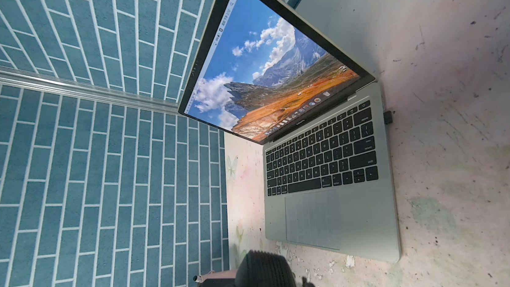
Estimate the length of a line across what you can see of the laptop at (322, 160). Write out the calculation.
Actual size ≈ 33.2 cm
Opposite edges: (213, 3), (393, 262)
Size in the image = sqrt((393 - 213)^2 + (262 - 3)^2) = 315 px
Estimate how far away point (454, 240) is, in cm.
20.4
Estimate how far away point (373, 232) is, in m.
0.267
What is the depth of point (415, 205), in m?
0.235
